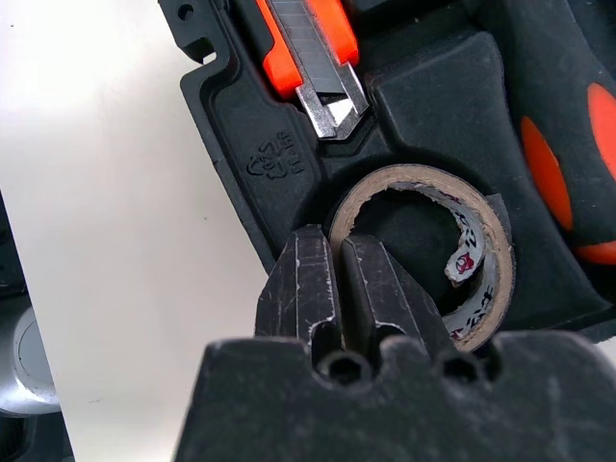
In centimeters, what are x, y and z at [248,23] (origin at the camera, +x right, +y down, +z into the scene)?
(-1.5, -5.8, 10.7)

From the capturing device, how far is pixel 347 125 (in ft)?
0.345

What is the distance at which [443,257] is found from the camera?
10.8 centimetres

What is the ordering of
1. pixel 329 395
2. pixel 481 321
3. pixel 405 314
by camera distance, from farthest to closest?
pixel 481 321, pixel 405 314, pixel 329 395

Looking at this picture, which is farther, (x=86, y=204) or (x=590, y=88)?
(x=86, y=204)

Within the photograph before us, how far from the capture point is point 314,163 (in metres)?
0.104

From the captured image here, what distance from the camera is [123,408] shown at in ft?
0.445

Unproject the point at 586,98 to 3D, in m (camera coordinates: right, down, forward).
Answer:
(0.069, -0.032, 0.093)

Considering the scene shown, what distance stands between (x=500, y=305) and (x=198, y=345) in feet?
0.313

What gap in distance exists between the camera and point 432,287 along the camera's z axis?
0.354ft

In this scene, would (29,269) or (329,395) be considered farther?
(29,269)

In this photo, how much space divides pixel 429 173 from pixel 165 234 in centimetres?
9.1

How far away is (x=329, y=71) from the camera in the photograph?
0.105 metres

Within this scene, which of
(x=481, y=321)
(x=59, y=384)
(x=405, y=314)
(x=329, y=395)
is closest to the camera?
(x=329, y=395)

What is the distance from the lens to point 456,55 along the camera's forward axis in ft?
0.331

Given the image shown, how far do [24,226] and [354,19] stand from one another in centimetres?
14.0

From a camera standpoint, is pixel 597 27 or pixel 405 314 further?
pixel 597 27

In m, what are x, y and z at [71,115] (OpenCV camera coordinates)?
(-0.088, -0.044, 0.144)

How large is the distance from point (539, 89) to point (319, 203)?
0.208 feet

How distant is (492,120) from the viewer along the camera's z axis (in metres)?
0.099

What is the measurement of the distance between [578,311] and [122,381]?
145 millimetres

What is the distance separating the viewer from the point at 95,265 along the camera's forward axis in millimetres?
140
